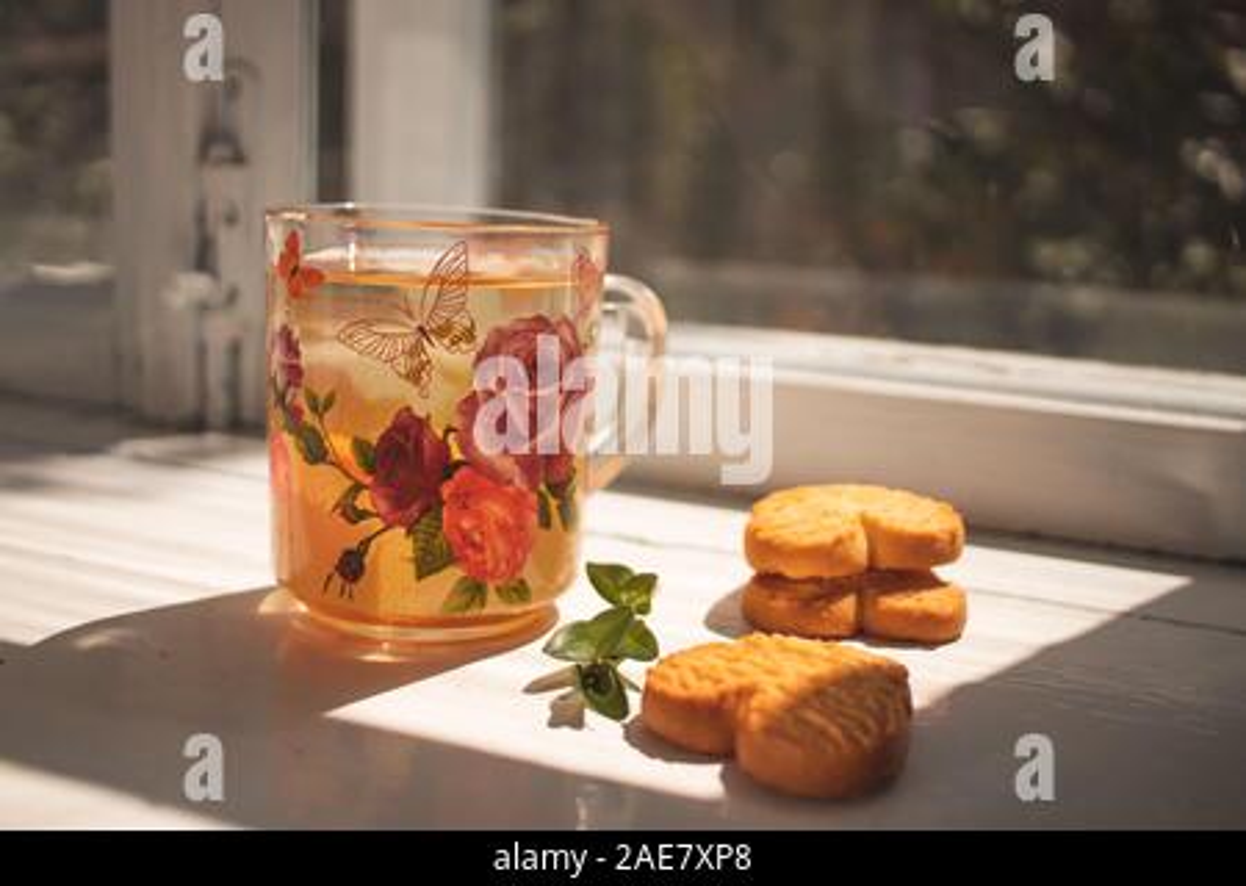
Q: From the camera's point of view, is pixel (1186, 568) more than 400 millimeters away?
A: yes
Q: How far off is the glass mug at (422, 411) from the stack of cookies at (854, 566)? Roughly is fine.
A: approx. 107 millimeters
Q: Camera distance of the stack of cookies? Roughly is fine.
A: approx. 561 millimeters
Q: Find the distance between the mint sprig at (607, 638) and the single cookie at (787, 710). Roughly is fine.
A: approx. 60 millimeters
